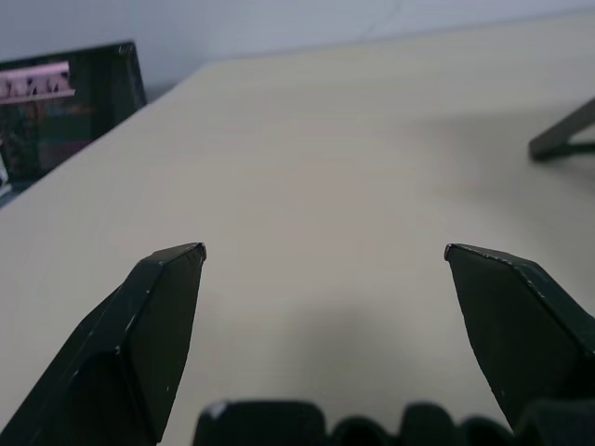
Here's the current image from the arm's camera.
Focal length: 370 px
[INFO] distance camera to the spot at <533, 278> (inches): 3
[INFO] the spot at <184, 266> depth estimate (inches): 3
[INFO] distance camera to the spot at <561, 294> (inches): 3
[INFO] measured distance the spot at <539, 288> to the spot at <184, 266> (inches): 3
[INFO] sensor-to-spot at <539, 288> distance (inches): 3
